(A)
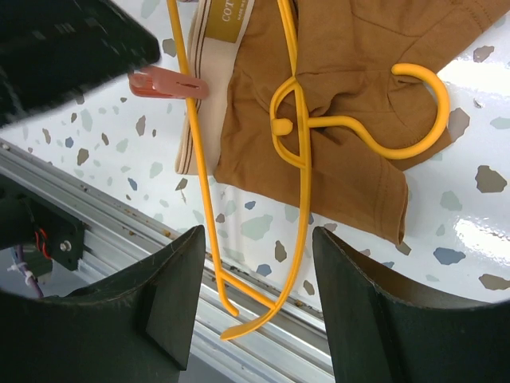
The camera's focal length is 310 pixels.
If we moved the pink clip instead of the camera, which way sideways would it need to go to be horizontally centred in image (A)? Right
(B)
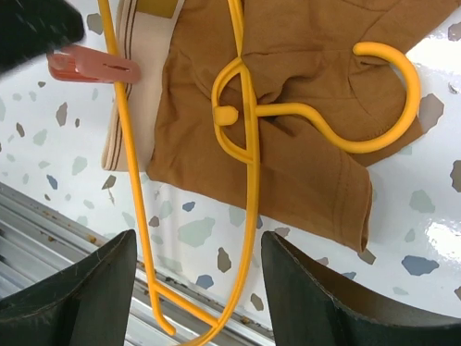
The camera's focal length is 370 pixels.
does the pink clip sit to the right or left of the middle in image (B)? Left
